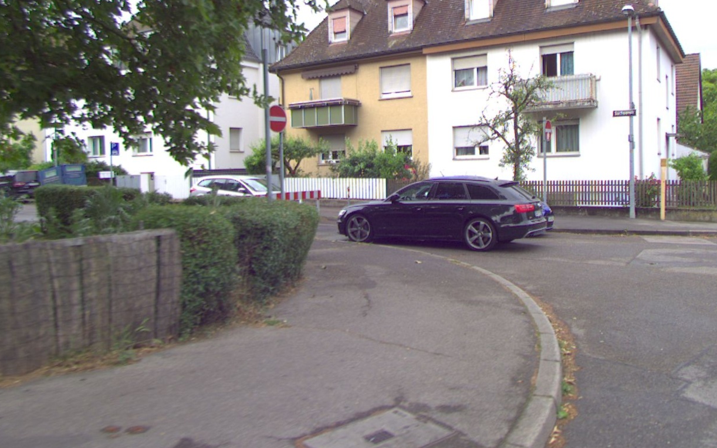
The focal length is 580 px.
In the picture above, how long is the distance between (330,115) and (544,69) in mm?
9747

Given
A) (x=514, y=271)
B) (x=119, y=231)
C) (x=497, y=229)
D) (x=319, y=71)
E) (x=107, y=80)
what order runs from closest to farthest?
(x=119, y=231) → (x=107, y=80) → (x=514, y=271) → (x=497, y=229) → (x=319, y=71)

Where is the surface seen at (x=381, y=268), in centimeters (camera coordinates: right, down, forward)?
(34, 62, 865)

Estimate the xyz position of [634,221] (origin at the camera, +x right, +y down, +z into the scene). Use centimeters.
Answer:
(786, -8, 1640)

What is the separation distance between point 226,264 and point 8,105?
13.0 feet

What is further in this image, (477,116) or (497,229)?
(477,116)

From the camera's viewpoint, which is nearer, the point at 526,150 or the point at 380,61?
the point at 526,150

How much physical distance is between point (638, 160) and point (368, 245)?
554 inches

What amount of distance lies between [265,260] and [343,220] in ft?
24.9

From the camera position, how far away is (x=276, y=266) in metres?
6.22

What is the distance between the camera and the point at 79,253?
426 centimetres

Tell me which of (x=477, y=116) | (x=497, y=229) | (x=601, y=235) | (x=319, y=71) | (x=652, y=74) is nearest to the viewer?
(x=497, y=229)

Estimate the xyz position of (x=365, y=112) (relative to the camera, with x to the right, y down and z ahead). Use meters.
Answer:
(0.33, -5.06, 27.22)

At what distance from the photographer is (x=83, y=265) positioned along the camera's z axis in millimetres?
4406

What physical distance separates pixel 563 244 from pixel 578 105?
36.5 ft

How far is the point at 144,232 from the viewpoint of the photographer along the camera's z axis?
457cm

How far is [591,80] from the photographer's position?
20.5 metres

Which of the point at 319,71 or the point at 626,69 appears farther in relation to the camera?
the point at 319,71

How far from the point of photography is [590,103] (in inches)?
829

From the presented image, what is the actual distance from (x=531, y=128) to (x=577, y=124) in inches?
144

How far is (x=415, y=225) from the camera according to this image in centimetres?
1267

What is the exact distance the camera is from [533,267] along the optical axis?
9.60 metres

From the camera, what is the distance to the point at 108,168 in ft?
120
